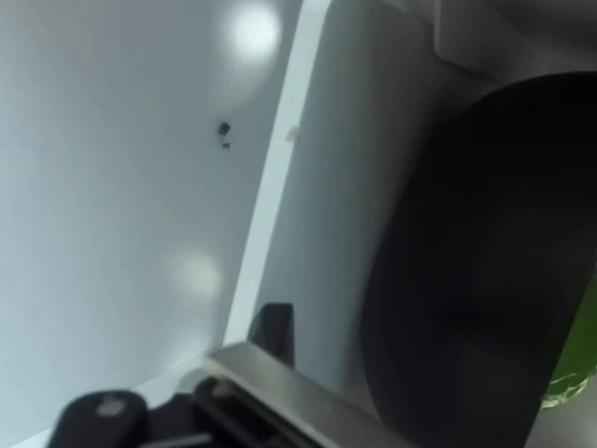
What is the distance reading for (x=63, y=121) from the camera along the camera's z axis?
26.4 cm

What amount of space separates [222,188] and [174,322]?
0.280 feet

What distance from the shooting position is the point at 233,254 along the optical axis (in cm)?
41.8

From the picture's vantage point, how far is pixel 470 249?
6.97 inches

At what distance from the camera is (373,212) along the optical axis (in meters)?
0.20

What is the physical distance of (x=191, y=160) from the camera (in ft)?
1.13

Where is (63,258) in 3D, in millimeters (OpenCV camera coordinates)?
(-104, 15, 289)

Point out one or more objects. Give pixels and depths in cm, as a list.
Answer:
- dark bowl [495,266]: 17.0 cm
- white inner shelf [340,182]: 16.6 cm

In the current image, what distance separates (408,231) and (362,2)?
79mm

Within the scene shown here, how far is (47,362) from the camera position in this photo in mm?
302

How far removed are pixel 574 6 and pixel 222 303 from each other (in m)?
0.31

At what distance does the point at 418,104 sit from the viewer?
0.642ft

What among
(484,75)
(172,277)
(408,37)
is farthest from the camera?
(172,277)

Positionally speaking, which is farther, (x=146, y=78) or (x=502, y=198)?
(x=146, y=78)

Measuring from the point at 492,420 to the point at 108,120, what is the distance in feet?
0.68

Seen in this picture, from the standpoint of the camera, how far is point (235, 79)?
1.160 ft

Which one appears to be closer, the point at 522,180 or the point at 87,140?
the point at 522,180

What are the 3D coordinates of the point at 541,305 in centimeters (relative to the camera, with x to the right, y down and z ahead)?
(6.4, 2.1, 16.0)
